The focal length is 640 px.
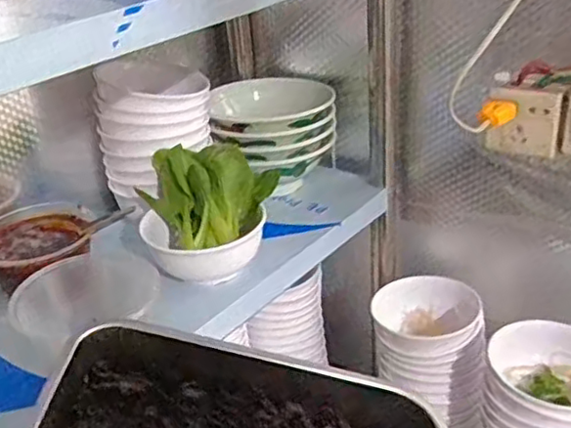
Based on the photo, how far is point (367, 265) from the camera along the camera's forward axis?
1.073 m

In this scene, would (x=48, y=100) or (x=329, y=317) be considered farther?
(x=329, y=317)

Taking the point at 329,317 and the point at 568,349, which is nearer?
the point at 568,349

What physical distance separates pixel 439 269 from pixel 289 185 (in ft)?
0.942

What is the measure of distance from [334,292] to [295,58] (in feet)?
1.312

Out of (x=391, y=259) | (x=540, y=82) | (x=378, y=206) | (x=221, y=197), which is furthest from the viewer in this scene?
(x=391, y=259)

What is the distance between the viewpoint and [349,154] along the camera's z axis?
1091 millimetres

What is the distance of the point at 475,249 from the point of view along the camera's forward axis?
102.6cm

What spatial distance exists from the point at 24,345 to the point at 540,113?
2.237 feet

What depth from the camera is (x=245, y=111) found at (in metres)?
0.968

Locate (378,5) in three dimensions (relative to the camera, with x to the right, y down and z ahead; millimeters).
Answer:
(121, -276, 862)

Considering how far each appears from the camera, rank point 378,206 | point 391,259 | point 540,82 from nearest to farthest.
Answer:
point 540,82, point 378,206, point 391,259

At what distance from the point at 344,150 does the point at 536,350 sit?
41.7cm

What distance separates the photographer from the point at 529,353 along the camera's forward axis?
35.89 inches

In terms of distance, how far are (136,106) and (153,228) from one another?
0.164 m

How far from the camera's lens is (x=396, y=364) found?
3.169 ft

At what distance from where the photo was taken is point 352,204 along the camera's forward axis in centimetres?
106.4

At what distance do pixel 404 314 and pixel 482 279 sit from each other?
130 mm

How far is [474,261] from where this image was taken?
1034 mm

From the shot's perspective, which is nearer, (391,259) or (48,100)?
(48,100)

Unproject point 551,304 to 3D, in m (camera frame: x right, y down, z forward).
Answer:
(0.386, 0.132, 0.994)

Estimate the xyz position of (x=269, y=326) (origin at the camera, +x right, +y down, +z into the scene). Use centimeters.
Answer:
(-2.9, 18.6, 106.0)

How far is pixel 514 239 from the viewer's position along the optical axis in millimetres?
984
